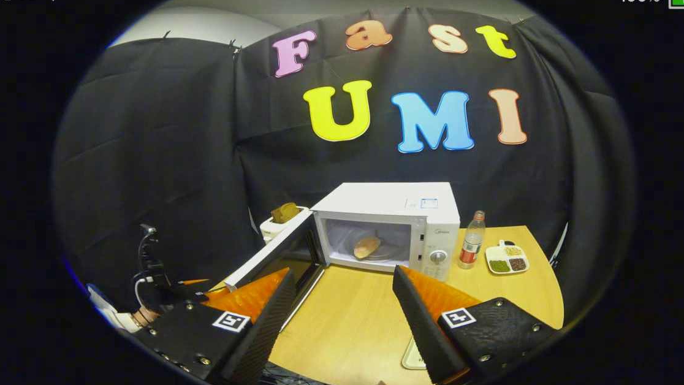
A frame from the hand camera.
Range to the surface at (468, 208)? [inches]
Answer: 30.5 inches
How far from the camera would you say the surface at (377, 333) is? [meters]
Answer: 0.346 meters
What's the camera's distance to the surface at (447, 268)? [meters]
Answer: 0.434 meters
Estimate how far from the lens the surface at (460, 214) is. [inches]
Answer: 31.3 inches
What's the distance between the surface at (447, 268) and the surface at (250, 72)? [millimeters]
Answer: 1360 millimeters
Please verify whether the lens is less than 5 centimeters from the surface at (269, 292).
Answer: No
